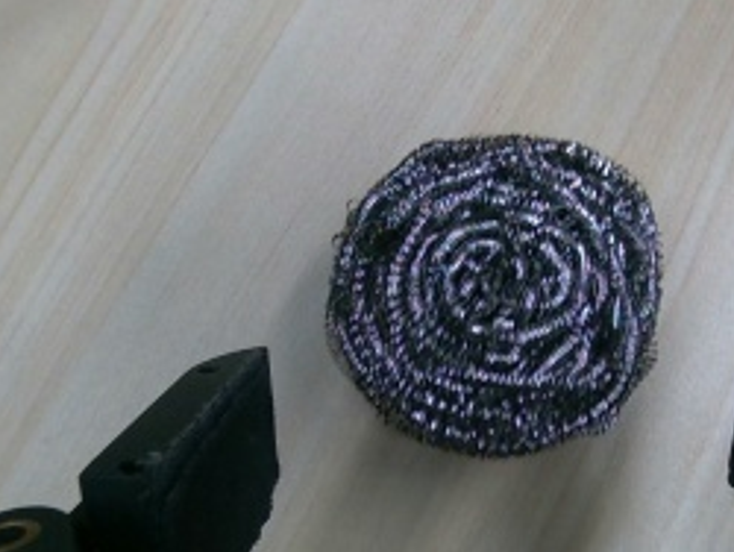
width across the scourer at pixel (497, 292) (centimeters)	5
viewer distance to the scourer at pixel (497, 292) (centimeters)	10
